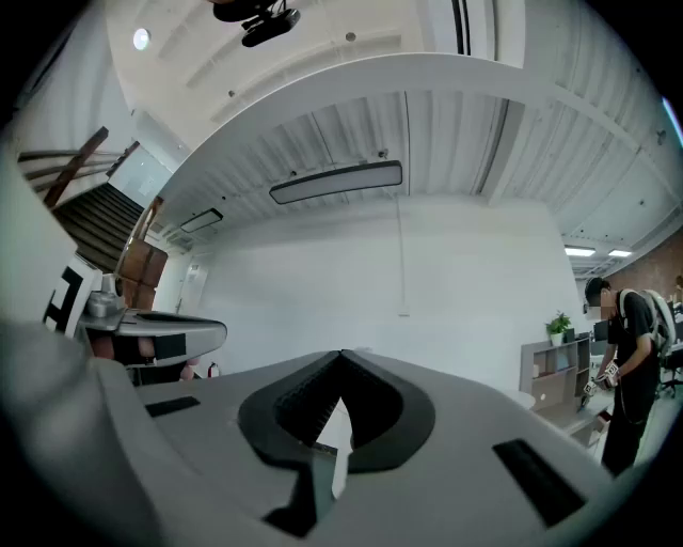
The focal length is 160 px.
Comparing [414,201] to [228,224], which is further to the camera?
[228,224]

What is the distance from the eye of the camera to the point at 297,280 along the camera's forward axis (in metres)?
1.667

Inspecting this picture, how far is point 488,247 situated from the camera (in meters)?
1.212

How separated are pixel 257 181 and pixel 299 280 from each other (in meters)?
1.263

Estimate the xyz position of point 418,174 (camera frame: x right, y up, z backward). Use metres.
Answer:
(0.777, 0.985, -1.398)

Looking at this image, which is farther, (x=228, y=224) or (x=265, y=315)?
(x=228, y=224)

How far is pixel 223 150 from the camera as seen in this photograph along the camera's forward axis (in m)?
1.173

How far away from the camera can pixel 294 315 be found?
1522 mm

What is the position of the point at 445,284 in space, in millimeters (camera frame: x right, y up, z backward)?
(875, -107, -1227)

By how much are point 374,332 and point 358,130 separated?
5.485 feet

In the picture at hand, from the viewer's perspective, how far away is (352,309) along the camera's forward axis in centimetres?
138.5

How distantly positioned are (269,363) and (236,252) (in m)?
1.691

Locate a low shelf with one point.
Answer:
(551, 373)

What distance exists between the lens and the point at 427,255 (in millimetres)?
1368

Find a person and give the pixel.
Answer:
(629, 353)

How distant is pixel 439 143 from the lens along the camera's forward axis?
1.044 m

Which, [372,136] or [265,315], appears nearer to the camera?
[372,136]

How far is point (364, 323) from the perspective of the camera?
1311mm

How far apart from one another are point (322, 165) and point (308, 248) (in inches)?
35.06
